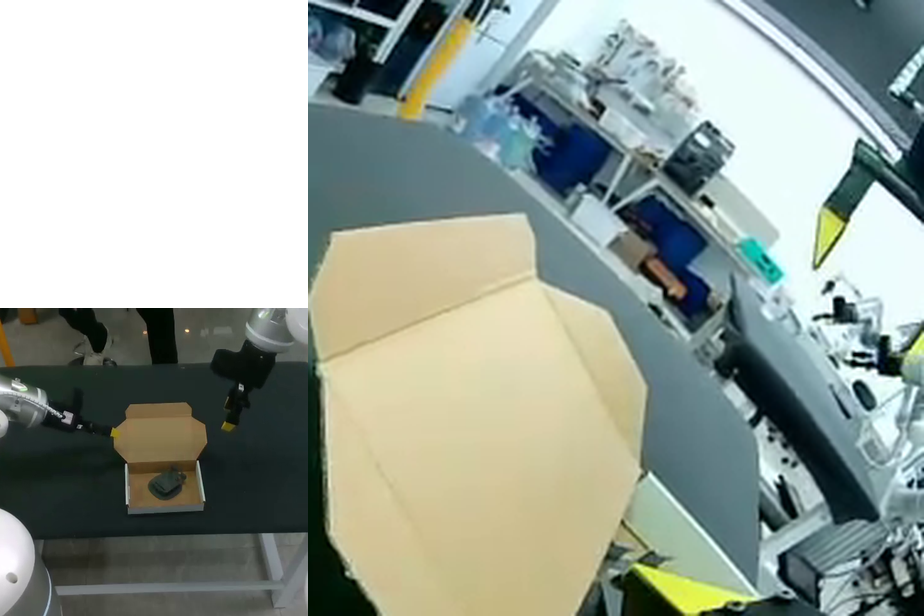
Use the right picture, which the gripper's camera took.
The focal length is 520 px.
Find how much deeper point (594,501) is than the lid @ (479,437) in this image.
approx. 0.06 m
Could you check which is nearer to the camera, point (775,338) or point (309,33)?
point (775,338)
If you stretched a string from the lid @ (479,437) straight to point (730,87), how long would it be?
approx. 4.98 m
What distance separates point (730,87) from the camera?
approx. 4.53 m
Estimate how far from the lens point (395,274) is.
approx. 0.17 m
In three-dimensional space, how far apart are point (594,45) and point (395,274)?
approx. 5.22 m
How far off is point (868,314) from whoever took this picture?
approx. 2.13 m
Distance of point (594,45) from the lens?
approx. 4.71 m
